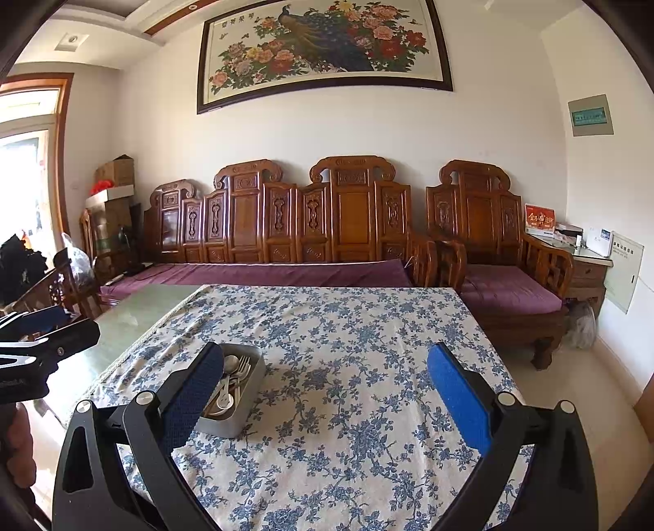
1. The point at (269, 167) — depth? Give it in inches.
59.1 inches
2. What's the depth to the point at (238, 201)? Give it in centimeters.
158.8 centimeters
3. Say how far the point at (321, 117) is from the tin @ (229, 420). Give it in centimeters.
163.1 centimeters
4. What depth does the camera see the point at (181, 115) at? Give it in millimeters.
1467 millimeters
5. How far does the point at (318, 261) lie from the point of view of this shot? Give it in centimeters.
154.8 centimeters
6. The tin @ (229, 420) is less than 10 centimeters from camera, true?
No
